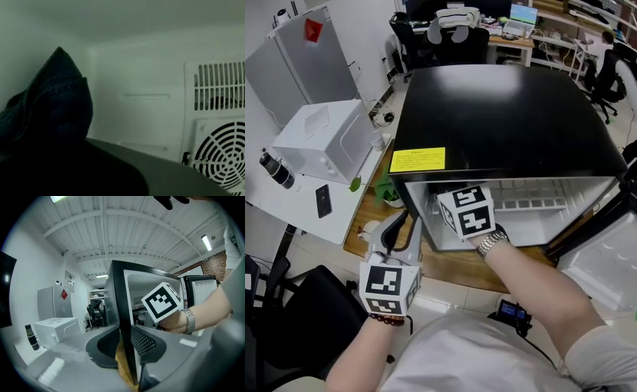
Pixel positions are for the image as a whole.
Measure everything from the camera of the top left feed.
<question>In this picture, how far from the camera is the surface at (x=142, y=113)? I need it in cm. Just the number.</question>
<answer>16.3</answer>
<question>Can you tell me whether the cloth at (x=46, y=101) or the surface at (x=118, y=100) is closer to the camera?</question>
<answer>cloth at (x=46, y=101)</answer>
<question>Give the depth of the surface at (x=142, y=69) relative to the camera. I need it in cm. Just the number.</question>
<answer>15.9</answer>
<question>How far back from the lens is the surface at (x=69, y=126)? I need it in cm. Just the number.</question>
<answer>8.9</answer>
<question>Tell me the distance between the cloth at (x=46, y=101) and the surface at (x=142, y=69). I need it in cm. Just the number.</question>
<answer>11.4</answer>
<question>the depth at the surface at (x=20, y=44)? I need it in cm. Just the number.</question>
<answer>6.9</answer>
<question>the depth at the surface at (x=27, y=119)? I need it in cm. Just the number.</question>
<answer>7.6</answer>
